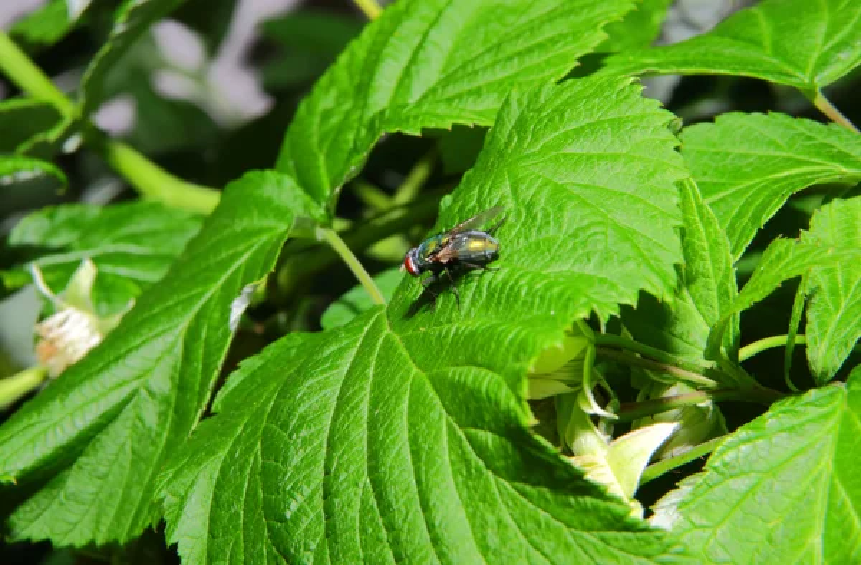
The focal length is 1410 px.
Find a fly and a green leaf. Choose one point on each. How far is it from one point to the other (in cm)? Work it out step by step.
Fly: pixel (455, 251), depth ≈ 11.9 cm
Green leaf: pixel (693, 290), depth ≈ 11.5 cm
Offset across the image ≈ 2.0 cm
Depth offset = 11.9 − 11.5 = 0.4 cm
Straight-line distance = √(offset across the image² + depth offset²) = √(2.0² + 0.4²) = 2.0 cm
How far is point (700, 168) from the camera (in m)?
0.13
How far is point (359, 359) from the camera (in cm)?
12.1
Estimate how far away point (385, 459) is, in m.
0.11
